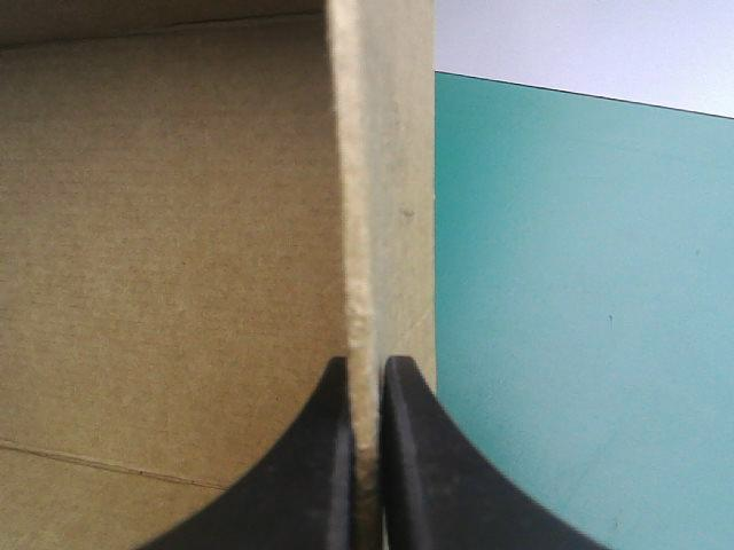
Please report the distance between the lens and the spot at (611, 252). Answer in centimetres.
I'd say 46.6cm.
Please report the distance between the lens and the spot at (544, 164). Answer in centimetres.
I'd say 52.2cm.
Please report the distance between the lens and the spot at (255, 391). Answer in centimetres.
I'd say 20.2cm.
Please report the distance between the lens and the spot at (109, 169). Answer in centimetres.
I'd say 20.3cm.
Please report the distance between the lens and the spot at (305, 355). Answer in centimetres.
I'd say 19.5cm.
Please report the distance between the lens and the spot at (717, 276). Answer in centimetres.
I'd say 43.7cm.
